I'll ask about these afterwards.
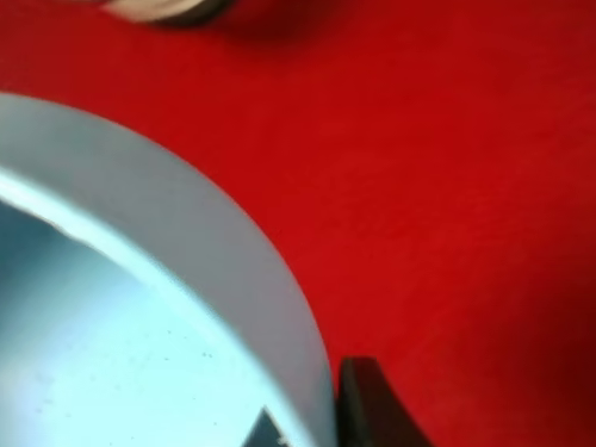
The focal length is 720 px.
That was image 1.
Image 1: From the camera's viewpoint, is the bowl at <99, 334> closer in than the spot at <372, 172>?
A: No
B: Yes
B

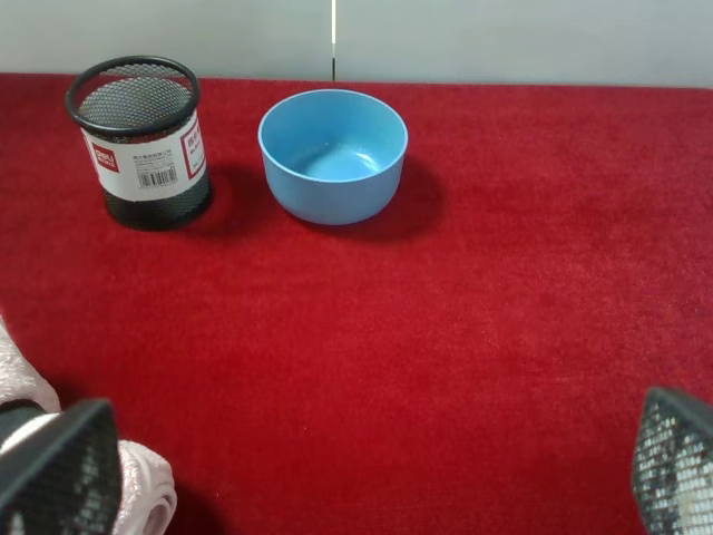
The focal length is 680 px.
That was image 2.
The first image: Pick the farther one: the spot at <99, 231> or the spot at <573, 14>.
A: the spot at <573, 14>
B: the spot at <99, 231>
A

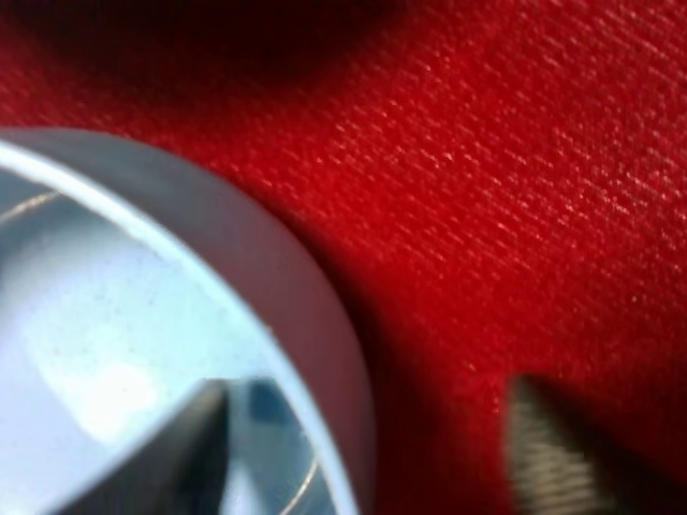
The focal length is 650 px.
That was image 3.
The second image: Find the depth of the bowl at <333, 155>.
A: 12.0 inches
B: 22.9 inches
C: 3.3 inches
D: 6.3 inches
B

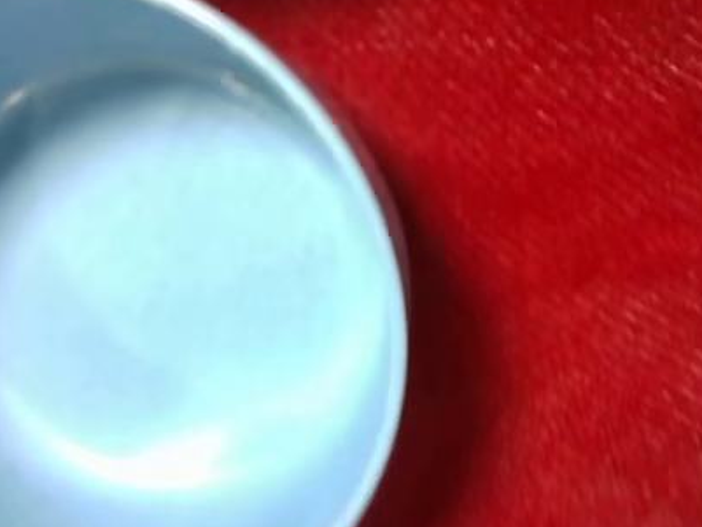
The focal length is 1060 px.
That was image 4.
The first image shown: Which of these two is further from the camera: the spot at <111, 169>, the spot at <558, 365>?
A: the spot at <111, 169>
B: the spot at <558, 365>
B

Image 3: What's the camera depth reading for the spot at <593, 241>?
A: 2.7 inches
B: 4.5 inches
B

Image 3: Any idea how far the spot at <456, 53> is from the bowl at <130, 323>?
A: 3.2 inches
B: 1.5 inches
A

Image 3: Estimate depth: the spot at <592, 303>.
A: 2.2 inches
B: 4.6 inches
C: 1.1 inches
B

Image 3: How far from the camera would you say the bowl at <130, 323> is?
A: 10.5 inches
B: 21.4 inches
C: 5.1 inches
C

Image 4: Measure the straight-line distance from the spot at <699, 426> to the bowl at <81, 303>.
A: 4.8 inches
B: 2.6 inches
A

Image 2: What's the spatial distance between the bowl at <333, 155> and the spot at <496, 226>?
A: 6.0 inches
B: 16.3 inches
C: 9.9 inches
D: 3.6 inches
A

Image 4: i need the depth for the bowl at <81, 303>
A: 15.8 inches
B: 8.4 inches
B

